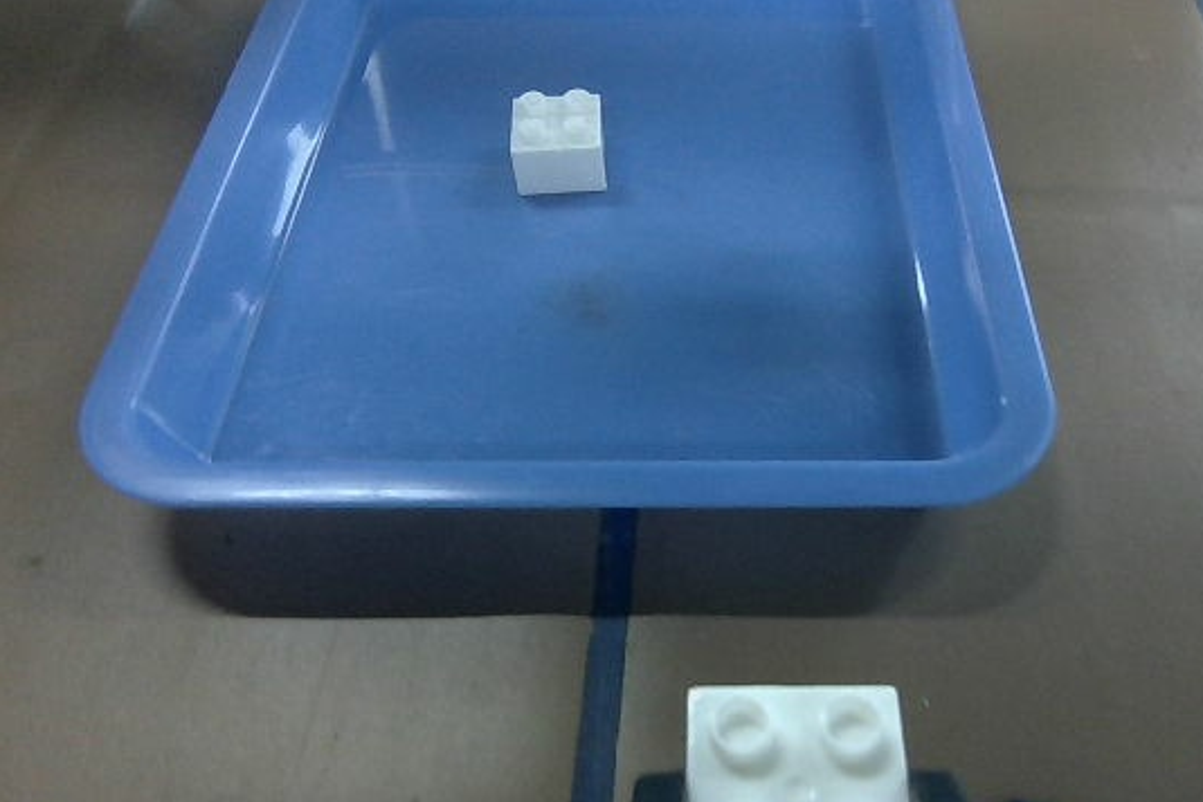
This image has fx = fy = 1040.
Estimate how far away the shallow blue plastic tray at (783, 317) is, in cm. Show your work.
True size ≈ 26.2 cm
Opposite edges: (172, 214), (1003, 214)
Size in the image = 1003 − 172 = 831 px
Distance = focal length × true size / size in the image = 1040 × 26.2 / 831 = 32.8 cm
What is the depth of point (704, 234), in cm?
36.8
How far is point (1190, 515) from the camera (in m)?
0.30
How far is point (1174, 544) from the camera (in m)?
0.29
